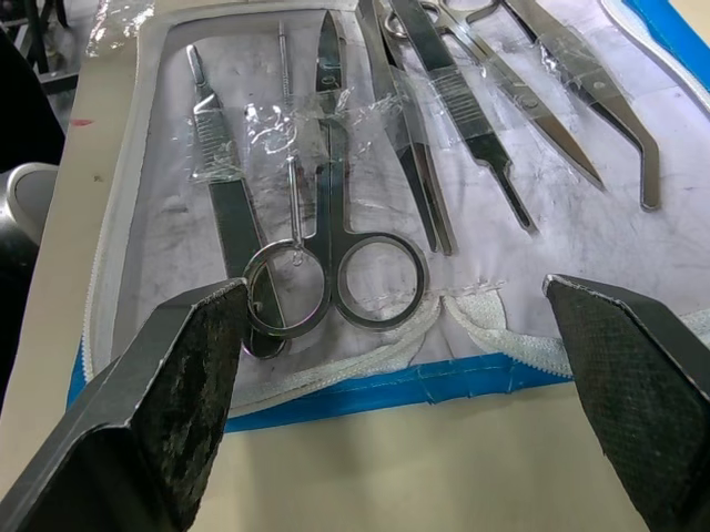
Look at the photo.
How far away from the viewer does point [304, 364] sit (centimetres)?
10.4
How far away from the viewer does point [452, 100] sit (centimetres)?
13.8
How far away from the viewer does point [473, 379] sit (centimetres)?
9.8
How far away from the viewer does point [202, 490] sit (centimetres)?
7.2
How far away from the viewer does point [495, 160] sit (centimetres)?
12.6
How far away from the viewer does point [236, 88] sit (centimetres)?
15.0
